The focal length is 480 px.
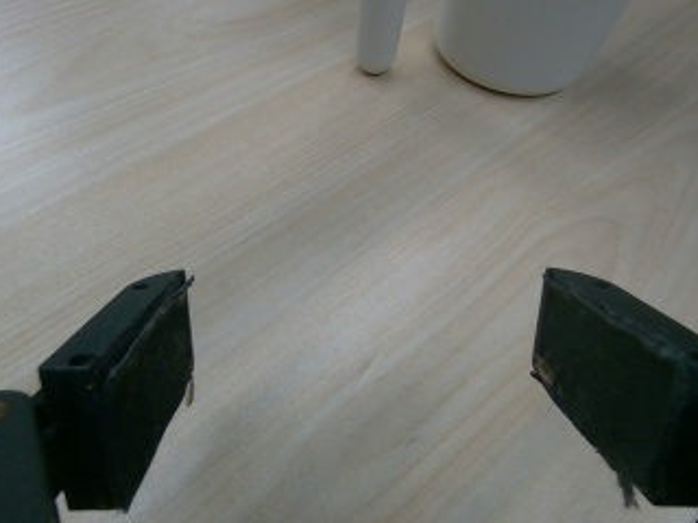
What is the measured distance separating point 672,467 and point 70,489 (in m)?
0.084

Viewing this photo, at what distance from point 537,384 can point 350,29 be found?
0.183 meters

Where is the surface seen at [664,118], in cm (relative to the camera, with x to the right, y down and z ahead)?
(13.7, -6.2, 21.2)

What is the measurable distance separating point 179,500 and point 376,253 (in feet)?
0.296

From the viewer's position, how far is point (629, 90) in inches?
8.70

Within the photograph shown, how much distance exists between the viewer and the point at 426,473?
121 millimetres

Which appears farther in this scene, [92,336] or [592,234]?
[592,234]

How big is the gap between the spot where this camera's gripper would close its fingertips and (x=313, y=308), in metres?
0.035

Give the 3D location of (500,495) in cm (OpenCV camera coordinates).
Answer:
(3.8, 5.9, 12.0)

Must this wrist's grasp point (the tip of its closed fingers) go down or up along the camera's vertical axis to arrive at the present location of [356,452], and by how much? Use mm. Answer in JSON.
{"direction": "down", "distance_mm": 42}

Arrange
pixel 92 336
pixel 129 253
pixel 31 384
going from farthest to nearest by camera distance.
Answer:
1. pixel 129 253
2. pixel 31 384
3. pixel 92 336

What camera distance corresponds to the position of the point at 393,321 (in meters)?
0.144

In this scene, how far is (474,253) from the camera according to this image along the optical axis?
16.1 cm

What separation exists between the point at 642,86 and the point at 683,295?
4.54 inches

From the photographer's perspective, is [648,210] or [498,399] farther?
[648,210]

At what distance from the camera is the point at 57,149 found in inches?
6.70

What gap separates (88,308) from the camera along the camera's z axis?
0.137 metres

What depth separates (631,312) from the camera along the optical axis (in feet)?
0.243

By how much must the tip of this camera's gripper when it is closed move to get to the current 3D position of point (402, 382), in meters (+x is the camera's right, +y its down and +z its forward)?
(0.011, 0.027, 0.020)

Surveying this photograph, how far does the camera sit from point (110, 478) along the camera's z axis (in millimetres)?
66

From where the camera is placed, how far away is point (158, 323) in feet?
0.263

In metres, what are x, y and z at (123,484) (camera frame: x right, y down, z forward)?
(-0.034, 0.033, 0.069)

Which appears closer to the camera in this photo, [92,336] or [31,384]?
[92,336]

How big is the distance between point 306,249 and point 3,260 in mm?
95

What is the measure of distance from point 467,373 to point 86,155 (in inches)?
6.01

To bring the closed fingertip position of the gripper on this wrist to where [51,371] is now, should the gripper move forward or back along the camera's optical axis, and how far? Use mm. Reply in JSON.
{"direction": "back", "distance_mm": 51}

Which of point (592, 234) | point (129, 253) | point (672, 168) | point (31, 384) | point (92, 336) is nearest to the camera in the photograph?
point (92, 336)
